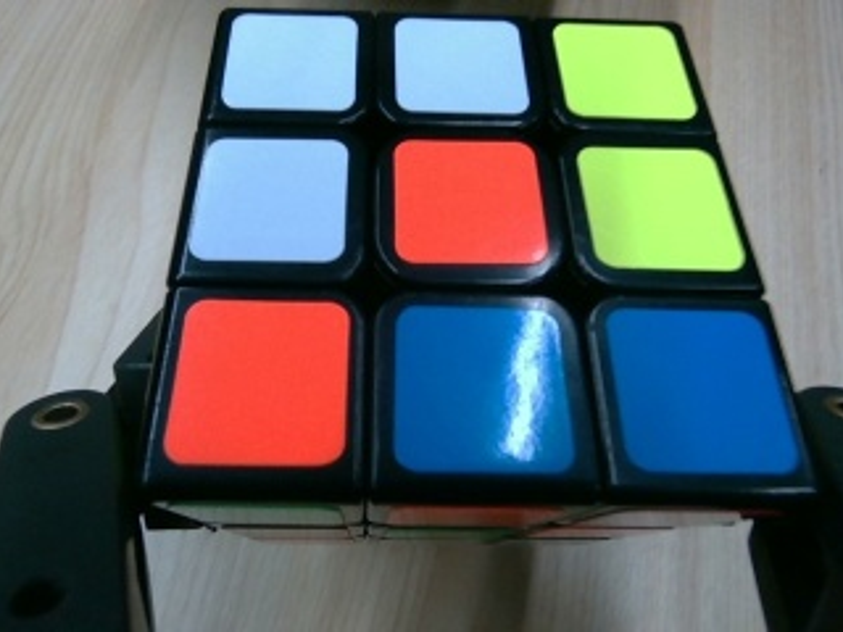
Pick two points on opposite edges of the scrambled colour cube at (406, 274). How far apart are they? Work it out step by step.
True span ≈ 7.1 cm
Edges: (169, 272), (759, 279)
Apparent span = sqrt((759 - 169)^2 + (279 - 272)^2) = 590 px
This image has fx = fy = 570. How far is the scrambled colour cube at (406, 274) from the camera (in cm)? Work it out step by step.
Distance from the camera = focal length * true span / apparent span = 570 * 7.1 / 590 = 6.9 cm
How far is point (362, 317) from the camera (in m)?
0.07
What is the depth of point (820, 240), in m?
0.15
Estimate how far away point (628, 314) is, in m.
0.07
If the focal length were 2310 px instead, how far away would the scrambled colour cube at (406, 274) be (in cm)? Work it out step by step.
Distance from the camera = focal length * true span / apparent span = 2310 * 7.1 / 590 = 27.8 cm
